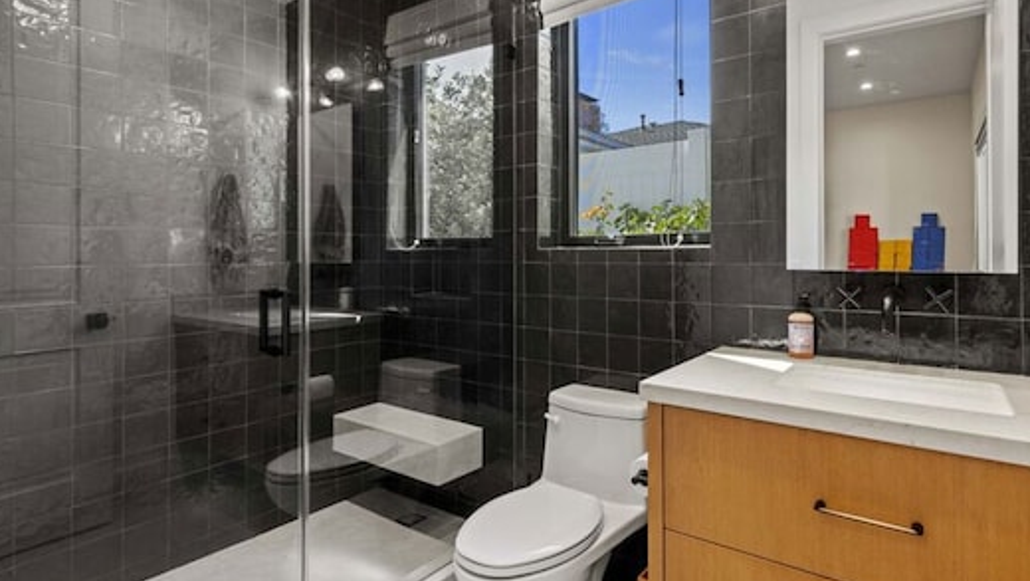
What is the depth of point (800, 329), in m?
1.628
